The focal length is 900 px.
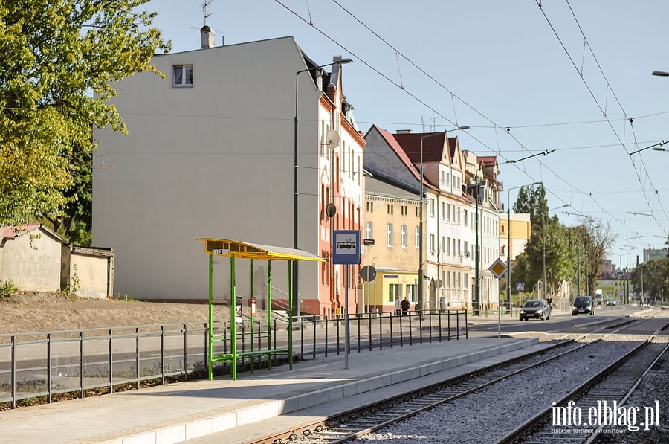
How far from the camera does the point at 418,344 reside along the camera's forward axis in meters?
30.0

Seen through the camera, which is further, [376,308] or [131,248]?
[376,308]

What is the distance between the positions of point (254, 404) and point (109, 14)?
1995 centimetres

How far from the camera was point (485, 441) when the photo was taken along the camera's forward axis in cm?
1153

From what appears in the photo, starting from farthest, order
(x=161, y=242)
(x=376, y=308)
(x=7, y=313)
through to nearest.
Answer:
(x=376, y=308)
(x=161, y=242)
(x=7, y=313)

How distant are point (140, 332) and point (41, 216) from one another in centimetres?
4264

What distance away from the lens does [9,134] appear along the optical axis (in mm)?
25781

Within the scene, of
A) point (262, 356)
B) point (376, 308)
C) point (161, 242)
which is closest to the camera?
point (262, 356)

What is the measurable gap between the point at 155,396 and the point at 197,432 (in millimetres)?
3459

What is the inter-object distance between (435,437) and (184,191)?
4098 centimetres

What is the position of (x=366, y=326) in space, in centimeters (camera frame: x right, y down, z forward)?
(94, 306, 2633)

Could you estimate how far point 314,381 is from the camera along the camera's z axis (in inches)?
672

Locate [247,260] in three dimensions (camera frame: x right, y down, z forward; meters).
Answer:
(-4.87, 2.16, 50.31)

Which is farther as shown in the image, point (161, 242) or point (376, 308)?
point (376, 308)

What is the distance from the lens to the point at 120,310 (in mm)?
36250

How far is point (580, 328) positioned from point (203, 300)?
2106cm

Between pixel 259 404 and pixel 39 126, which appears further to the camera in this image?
pixel 39 126

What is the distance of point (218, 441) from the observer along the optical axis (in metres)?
11.1

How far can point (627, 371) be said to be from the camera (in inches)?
894

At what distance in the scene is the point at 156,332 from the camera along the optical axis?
16297 mm

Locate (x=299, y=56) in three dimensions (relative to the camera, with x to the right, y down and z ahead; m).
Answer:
(-1.91, -9.17, 49.91)

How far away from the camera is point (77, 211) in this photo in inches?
2237

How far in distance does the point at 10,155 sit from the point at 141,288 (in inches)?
1063
